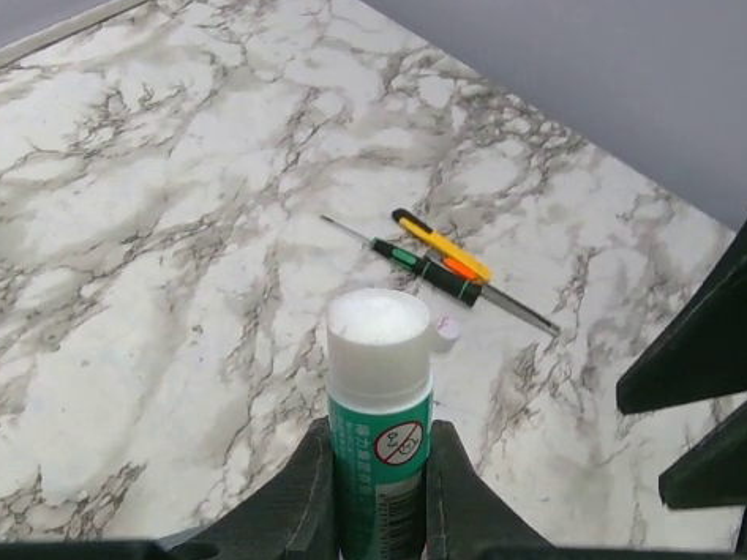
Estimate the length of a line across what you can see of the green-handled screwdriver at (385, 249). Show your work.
True span ≈ 14.9 cm
Edges: (320, 216), (477, 297)
Apparent span = √((477 - 320)² + (297 - 216)²) = 177 px
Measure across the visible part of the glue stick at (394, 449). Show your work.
True span ≈ 1.8 cm
Edges: (334, 449), (428, 449)
Apparent span = 428 - 334 = 94 px
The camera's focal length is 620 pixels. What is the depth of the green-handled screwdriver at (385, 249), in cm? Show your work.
Distance = focal length · true span / apparent span = 620 · 14.9 / 177 = 52.2 cm
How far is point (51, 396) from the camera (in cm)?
38.3
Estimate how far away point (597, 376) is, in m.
0.515
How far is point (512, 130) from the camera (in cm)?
65.8
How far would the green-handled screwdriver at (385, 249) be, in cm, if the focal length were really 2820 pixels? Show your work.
Distance = focal length · true span / apparent span = 2820 · 14.9 / 177 = 237.4 cm
